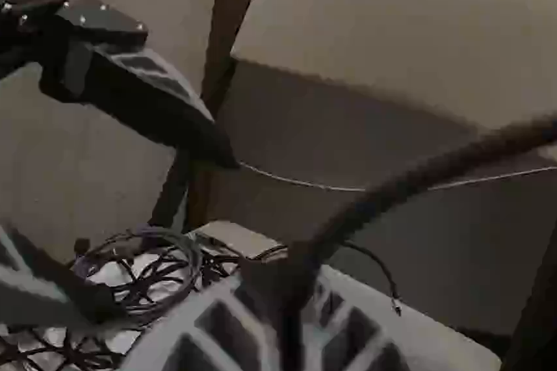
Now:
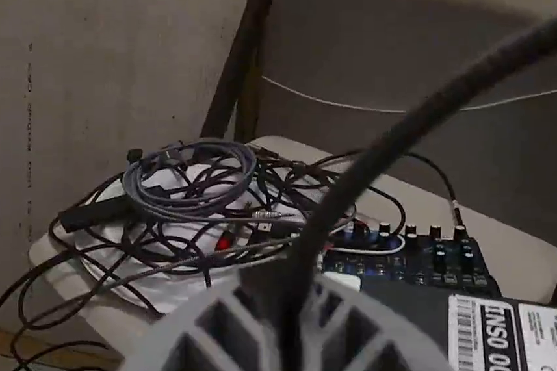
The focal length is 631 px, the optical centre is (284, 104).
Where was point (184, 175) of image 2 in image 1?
[130, 269]
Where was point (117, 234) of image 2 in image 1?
[59, 337]
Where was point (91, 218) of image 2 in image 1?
[34, 318]
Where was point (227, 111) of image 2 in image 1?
[177, 197]
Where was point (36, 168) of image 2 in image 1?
out of view
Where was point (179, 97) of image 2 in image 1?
[132, 176]
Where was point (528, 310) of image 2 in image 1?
out of view
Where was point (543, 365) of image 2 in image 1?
out of view
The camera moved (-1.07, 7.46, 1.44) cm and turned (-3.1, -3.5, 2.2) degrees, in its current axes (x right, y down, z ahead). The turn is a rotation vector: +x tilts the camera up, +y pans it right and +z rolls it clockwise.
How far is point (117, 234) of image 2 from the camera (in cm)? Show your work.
Same point in image 1: (59, 337)
Lens distortion: too large to triangulate
Depth ≈ 59.9 cm
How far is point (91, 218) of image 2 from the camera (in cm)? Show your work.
Same point in image 1: (34, 318)
Lens distortion: too large to triangulate
Depth ≈ 60.9 cm
